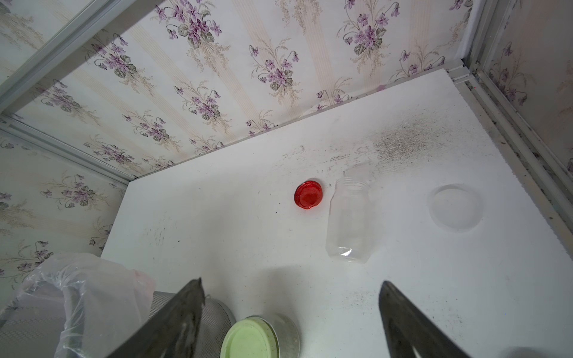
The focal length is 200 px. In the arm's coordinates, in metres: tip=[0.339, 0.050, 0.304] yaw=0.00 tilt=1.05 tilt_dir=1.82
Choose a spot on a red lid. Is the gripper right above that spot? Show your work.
Red lid: pixel (309, 190)
Where the gripper would land: (362, 303)
Offset right in the image ≈ -0.079 m
Offset up in the image ≈ 0.204 m
Image right, in the arm's axes = (cos(yaw), sin(yaw)) = (cos(0.00), sin(0.00)) = (1.000, 0.000)
Image up, in the arm's axes = (-sin(yaw), cos(yaw)) = (0.000, 1.000)
Move = offset right · image right + offset up · image up = -0.079 · (1.000, 0.000) + 0.204 · (0.000, 1.000) = (-0.079, 0.204) m
Goal = tip + move = (0.339, 0.050) + (-0.079, 0.204) = (0.260, 0.254) m
Length of the move = √((-0.079)² + 0.204²) = 0.219 m
Lined up (within 0.02 m)? 0.219 ≥ 0.02, so no
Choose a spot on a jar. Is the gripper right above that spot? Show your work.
Jar: pixel (349, 233)
Where the gripper would land: (362, 303)
Offset right in the image ≈ -0.005 m
Offset up in the image ≈ 0.107 m
Image right, in the arm's axes = (cos(yaw), sin(yaw)) = (cos(0.00), sin(0.00)) = (1.000, 0.000)
Image up, in the arm's axes = (-sin(yaw), cos(yaw)) = (0.000, 1.000)
Move = offset right · image right + offset up · image up = -0.005 · (1.000, 0.000) + 0.107 · (0.000, 1.000) = (-0.005, 0.107) m
Goal = tip + move = (0.339, 0.050) + (-0.005, 0.107) = (0.334, 0.157) m
Length of the move = √((-0.005)² + 0.107²) = 0.107 m
Lined up (within 0.02 m)? 0.107 ≥ 0.02, so no
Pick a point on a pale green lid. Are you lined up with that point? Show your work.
Pale green lid: pixel (249, 341)
Where the gripper would land: (362, 303)
Offset right in the image ≈ -0.145 m
Offset up in the image ≈ -0.044 m
Image right, in the arm's axes = (cos(yaw), sin(yaw)) = (cos(0.00), sin(0.00)) = (1.000, 0.000)
Image up, in the arm's axes = (-sin(yaw), cos(yaw)) = (0.000, 1.000)
Move = offset right · image right + offset up · image up = -0.145 · (1.000, 0.000) + (-0.044) · (0.000, 1.000) = (-0.145, -0.044) m
Goal = tip + move = (0.339, 0.050) + (-0.145, -0.044) = (0.194, 0.006) m
Length of the move = √((-0.145)² + (-0.044)²) = 0.152 m
Lined up (within 0.02 m)? 0.152 ≥ 0.02, so no
